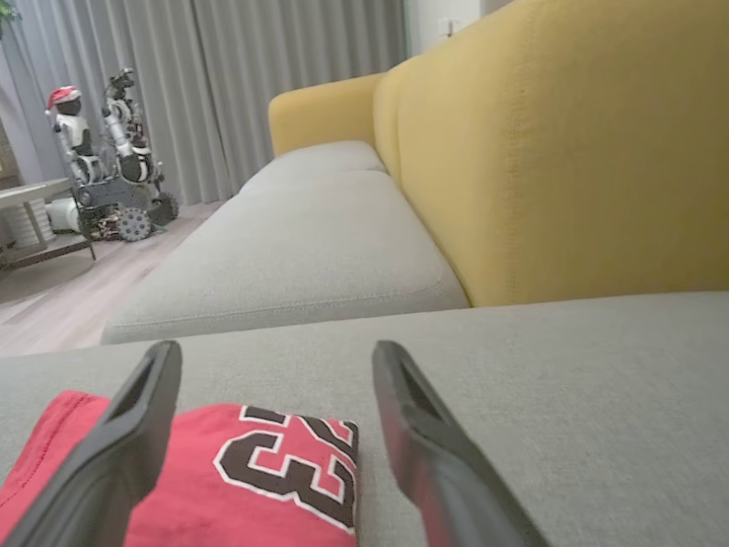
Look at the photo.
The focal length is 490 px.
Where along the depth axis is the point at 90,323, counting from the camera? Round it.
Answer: About 1.60 m.
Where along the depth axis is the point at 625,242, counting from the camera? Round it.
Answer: About 0.61 m.
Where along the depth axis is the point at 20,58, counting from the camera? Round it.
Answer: About 3.40 m.
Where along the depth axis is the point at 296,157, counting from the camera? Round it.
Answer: About 2.42 m.
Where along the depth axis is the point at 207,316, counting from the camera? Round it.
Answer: About 0.68 m.
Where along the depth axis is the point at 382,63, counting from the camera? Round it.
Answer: About 3.58 m.
